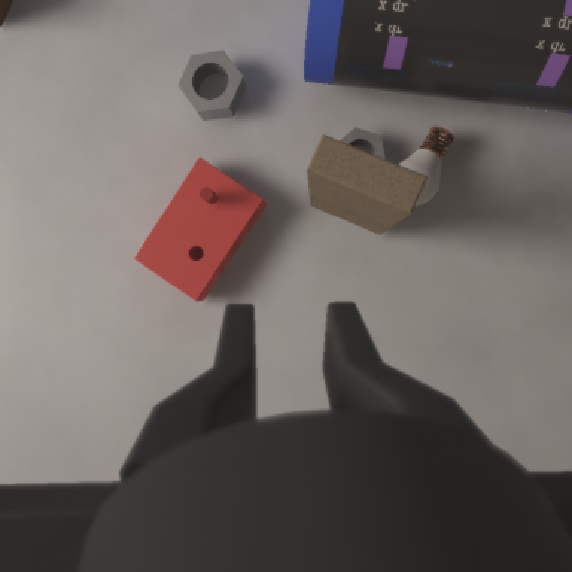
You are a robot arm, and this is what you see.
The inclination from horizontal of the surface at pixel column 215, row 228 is 0 degrees.
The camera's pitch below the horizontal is 86 degrees.
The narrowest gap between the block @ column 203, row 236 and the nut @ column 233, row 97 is 1.0 inches.
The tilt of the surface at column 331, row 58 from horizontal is 62 degrees.
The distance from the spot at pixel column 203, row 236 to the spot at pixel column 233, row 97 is 3.1 inches.
